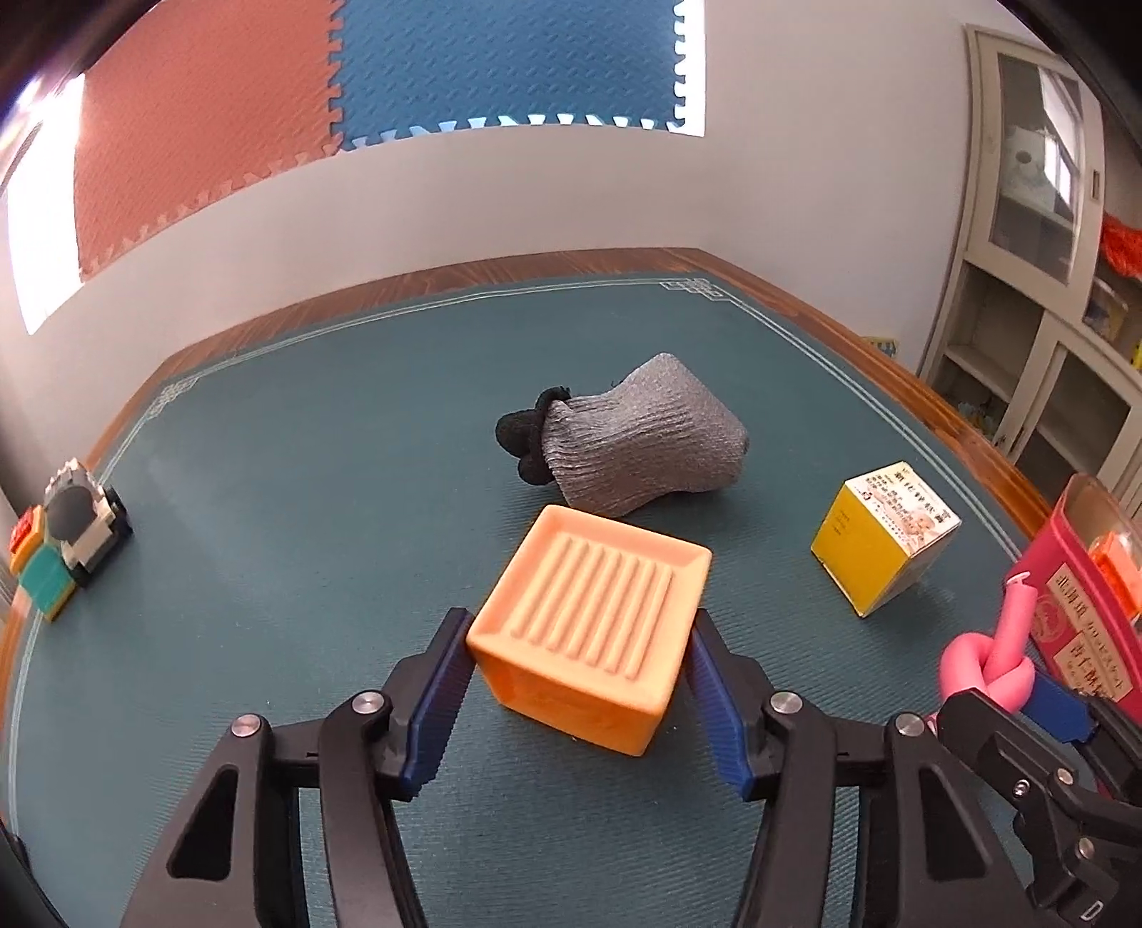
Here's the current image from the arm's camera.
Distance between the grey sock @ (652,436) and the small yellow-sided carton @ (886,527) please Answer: Looks like 105mm.
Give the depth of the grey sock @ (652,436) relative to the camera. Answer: Depth: 181mm.
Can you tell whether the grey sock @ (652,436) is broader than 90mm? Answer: No.
